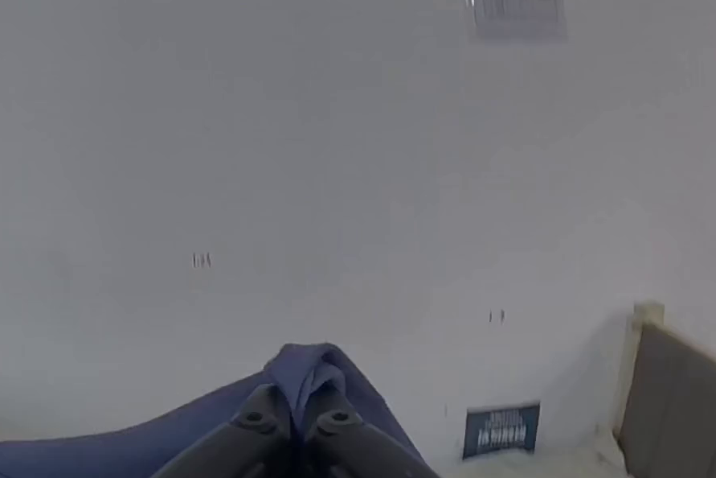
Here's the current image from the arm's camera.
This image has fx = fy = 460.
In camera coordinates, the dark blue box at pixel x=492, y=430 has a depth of 89.9 centimetres.
